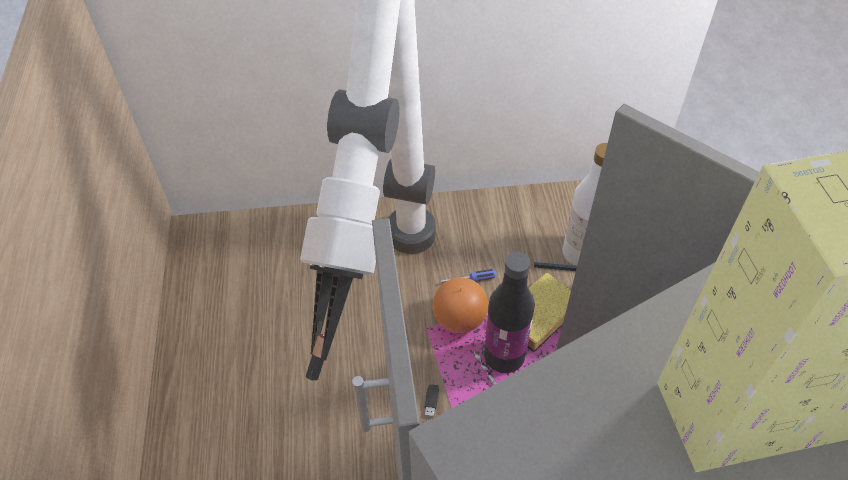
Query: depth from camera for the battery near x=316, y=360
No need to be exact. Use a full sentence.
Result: The estimated depth of the battery near x=316, y=360 from the camera is 33 in.
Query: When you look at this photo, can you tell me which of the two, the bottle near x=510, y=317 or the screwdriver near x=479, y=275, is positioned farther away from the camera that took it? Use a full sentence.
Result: Between the bottle near x=510, y=317 and the screwdriver near x=479, y=275, the one lying at greater depth is the screwdriver.
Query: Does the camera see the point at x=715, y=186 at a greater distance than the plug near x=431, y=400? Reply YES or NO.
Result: NO
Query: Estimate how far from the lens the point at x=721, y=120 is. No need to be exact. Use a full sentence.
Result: The distance from the camera to the point at x=721, y=120 is 101 in.
